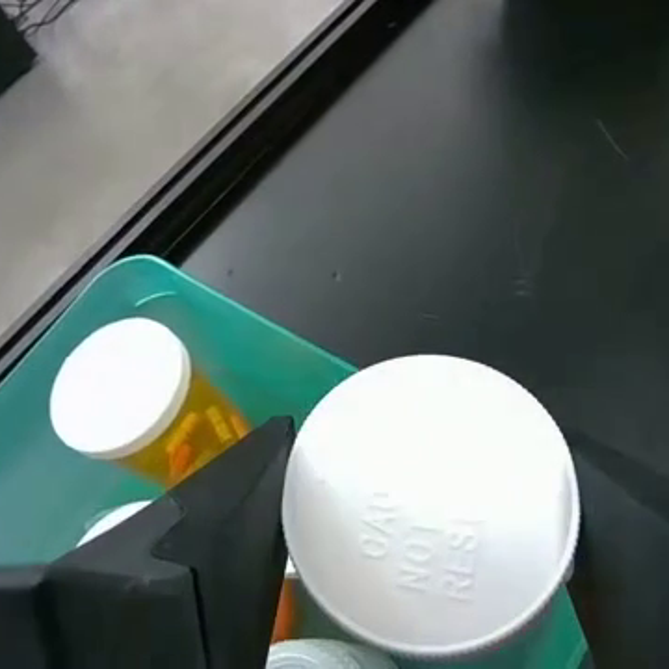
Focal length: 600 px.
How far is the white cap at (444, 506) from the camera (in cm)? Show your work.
True size ≈ 4.3 cm
Edge pixels: (283, 506), (578, 506)
Size in the image = 578 − 283 = 295 px
Depth = focal length × true size / size in the image = 600 × 4.3 / 295 = 8.7 cm
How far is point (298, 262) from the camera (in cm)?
27.5
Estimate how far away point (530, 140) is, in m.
0.275
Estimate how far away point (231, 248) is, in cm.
29.0
